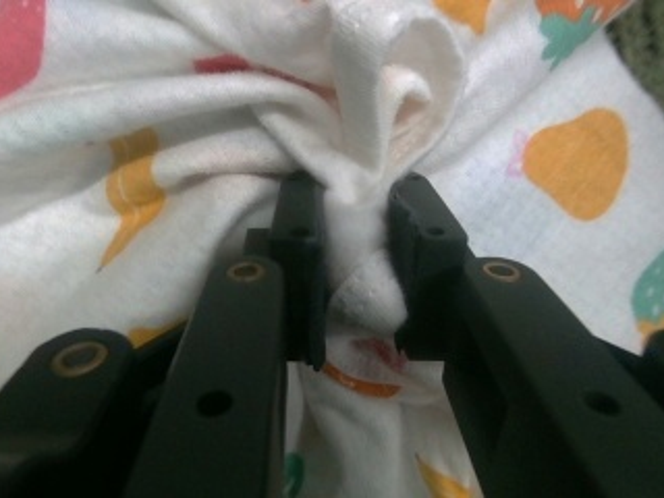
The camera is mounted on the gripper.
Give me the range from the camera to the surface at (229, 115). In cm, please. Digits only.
10.0

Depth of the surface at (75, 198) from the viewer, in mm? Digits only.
97

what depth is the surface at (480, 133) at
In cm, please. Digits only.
11.1

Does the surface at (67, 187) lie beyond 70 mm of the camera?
yes

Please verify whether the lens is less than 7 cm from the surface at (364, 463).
no

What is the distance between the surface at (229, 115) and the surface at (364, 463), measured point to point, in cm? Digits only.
8.4

